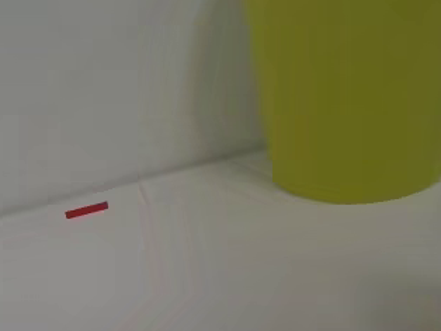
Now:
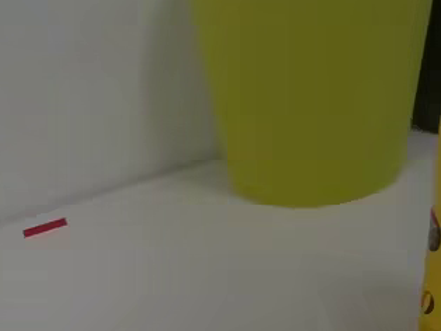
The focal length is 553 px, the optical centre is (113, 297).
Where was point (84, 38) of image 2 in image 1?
[135, 26]
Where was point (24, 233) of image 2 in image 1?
[66, 215]
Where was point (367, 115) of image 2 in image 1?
[414, 115]
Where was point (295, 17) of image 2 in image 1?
[346, 15]
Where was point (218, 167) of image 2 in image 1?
[261, 158]
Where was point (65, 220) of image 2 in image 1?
[107, 204]
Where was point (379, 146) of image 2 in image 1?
[425, 146]
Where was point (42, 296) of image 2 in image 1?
[81, 278]
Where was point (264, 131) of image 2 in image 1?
[308, 126]
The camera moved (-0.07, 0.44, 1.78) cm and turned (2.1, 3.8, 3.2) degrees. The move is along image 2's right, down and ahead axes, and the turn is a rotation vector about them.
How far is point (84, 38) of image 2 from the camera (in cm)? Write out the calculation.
Same point in image 1: (135, 26)
Lens distortion: small
Corrected for the turn = (135, 26) rotated by (-2.1, -3.8, -3.2) degrees = (84, 51)
Parallax in y = 51 - 38 = 13 px
Pixels from centre = 51 - 297 = -246 px
Depth = (focal length * move down - pixels from centre * move ahead) / parallax = (553 * 0.44 - (-246) * 1.78) / 13 = (243.32 - (-437.88)) / 13 = 681.2 / 13 = 52.4 cm
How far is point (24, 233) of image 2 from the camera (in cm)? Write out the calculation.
Same point in image 1: (66, 215)
Lens distortion: small
Corrected for the turn = (66, 215) rotated by (-2.1, -3.8, -3.2) degrees = (25, 239)
Parallax in y = 239 - 233 = 6 px, too small to triangulate
Estimated depth ~ 57.3 cm
